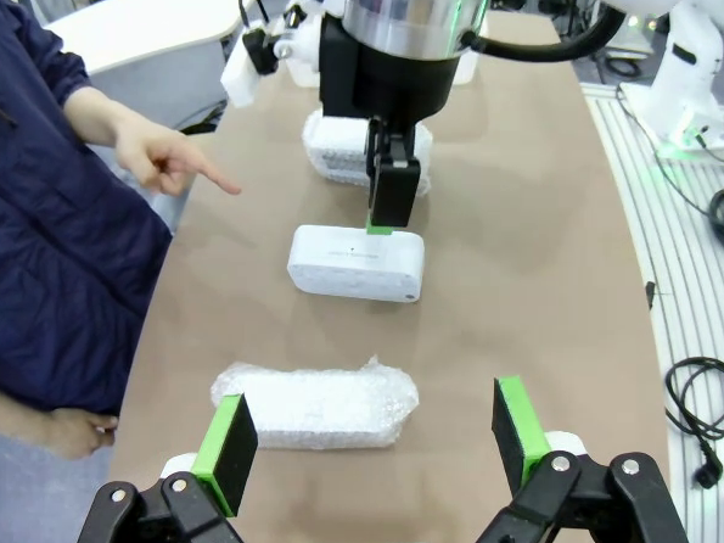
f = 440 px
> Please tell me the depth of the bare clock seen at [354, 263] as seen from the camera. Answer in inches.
Depth: 16.6 in.
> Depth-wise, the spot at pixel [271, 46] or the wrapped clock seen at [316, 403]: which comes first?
That's the spot at pixel [271, 46].
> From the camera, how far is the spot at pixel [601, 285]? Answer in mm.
I'd estimate 458 mm.
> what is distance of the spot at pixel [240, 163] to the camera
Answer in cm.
61.4 cm or so.
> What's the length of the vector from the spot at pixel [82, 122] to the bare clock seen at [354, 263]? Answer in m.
~0.417 m
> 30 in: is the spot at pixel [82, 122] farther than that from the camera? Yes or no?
no
